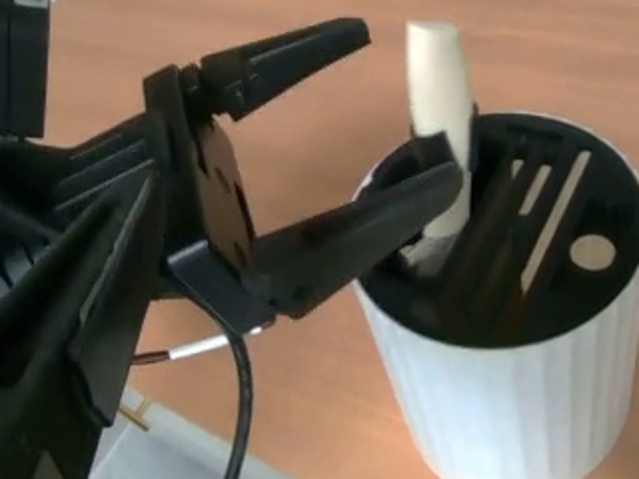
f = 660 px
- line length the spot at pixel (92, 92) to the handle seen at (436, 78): 29.1 in.
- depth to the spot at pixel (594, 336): 11.8 in.
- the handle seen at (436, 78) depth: 11.1 in.
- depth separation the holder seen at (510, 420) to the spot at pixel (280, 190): 13.3 in.
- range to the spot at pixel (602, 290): 11.7 in.
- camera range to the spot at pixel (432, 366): 12.6 in.
